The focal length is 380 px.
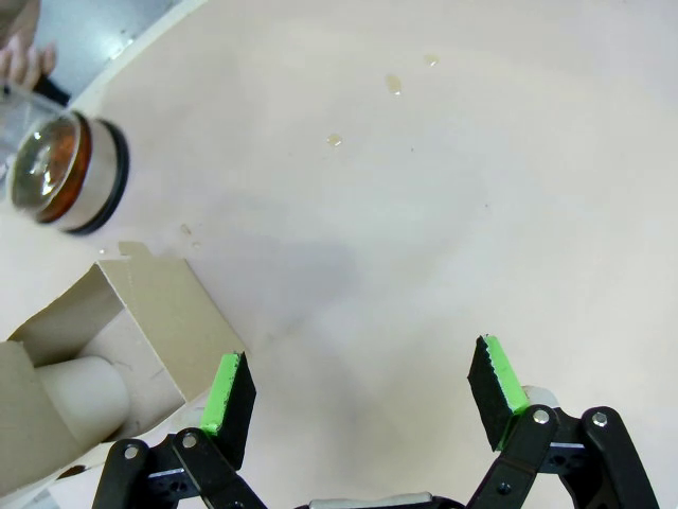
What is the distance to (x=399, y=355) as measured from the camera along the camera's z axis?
0.797ft

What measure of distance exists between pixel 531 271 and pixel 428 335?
0.288 feet

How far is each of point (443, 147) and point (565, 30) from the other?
0.671 feet

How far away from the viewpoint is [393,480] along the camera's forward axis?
0.23 metres

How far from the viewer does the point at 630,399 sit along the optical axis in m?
0.23

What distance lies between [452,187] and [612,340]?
17.5 centimetres

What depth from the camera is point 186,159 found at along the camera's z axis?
0.27 meters

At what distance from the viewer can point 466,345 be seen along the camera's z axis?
0.24m

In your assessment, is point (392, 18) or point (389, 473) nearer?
point (389, 473)

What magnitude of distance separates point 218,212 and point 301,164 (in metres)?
0.07

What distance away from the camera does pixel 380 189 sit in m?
0.26

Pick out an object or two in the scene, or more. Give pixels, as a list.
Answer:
- carrier (160,301)

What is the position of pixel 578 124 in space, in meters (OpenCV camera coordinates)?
(0.208, -0.115, 0.260)

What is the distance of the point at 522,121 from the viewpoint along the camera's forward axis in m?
0.26

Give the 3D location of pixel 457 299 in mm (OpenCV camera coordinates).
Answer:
(85, 24, 246)

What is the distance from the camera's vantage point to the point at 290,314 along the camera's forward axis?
0.25 metres

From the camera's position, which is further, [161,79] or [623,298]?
[161,79]
